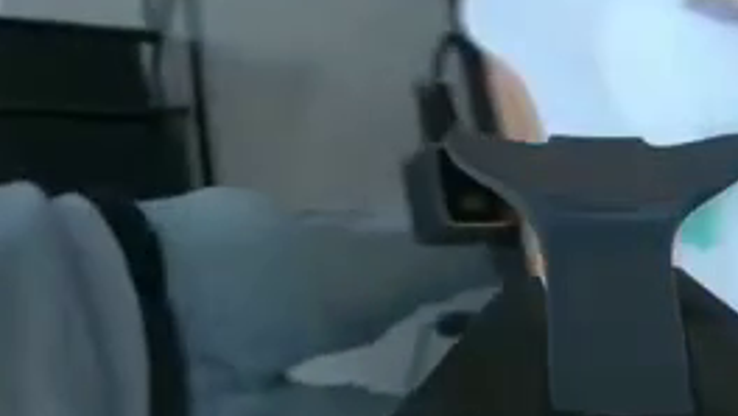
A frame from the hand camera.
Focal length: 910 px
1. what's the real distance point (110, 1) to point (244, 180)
about 4 feet
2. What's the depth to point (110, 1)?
about 11 feet
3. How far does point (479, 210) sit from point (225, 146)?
about 7 feet
